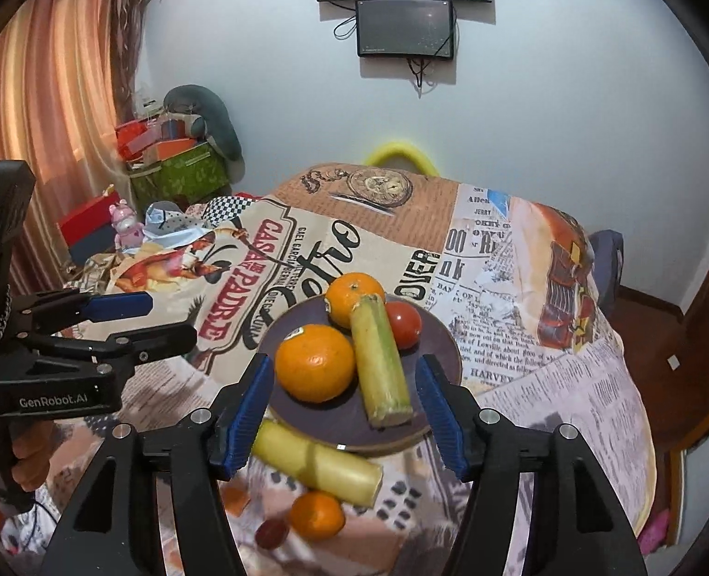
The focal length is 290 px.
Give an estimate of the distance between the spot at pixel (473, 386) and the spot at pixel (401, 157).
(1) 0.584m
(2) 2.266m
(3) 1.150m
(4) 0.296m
3

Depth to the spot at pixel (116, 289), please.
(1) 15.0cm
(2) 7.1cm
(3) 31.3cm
3

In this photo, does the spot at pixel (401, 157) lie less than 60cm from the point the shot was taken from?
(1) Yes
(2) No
2

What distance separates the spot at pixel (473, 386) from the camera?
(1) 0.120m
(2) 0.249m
2

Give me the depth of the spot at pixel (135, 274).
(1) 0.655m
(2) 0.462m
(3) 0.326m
3

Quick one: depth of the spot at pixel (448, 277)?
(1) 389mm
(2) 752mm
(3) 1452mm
1

